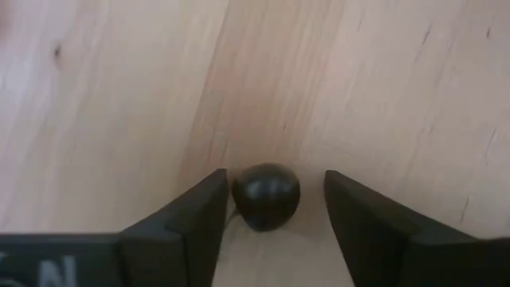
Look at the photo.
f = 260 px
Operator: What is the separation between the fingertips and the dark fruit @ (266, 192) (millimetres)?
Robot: About 14 millimetres.
